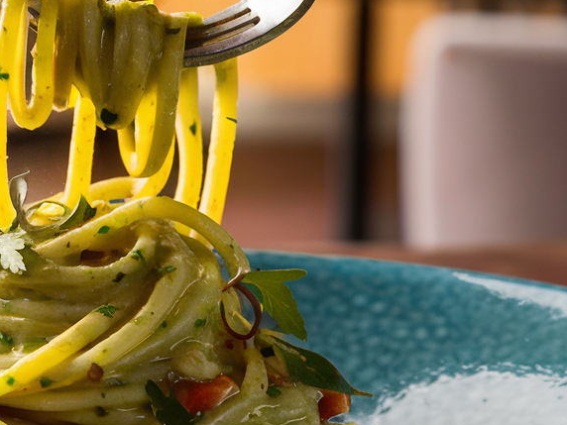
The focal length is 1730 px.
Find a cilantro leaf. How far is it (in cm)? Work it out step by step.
Position in the image: (313, 370)
Edge pixels: (270, 338), (370, 394)
Span in pixels = √((370 - 270)² + (394 - 338)²) = 115 px
Real span ≈ 2.2 cm
Depth = focal length · real span / span in pixels = 1730 · 2.2 / 115 = 33.1 cm
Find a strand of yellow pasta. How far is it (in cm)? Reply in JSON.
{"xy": [6, 77], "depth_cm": 33.8}
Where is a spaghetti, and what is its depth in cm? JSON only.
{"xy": [96, 344], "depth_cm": 32.4}
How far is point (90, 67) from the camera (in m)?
0.340
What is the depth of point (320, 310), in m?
0.406
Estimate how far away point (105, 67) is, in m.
0.343
